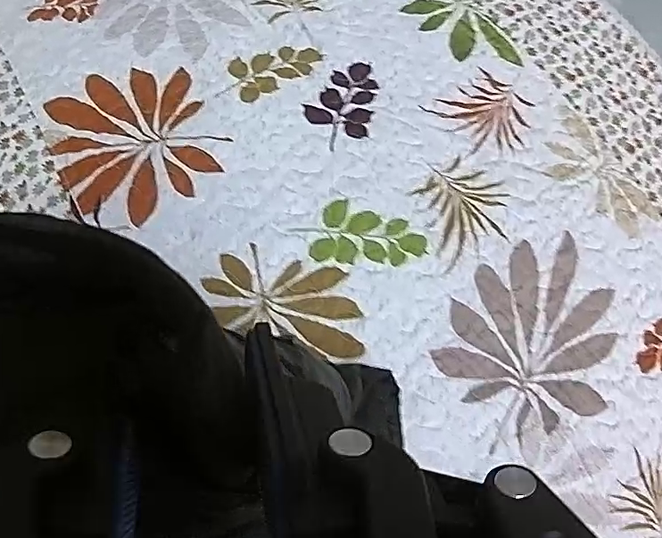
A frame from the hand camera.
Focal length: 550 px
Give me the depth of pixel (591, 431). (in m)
~0.406 m
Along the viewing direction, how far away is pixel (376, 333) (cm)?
~42.5 cm
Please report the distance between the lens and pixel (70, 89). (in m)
~0.459 m
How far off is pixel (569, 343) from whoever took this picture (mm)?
~433 mm
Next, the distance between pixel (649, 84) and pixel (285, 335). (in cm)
~48.5 cm
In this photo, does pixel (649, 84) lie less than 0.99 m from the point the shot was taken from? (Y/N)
Y
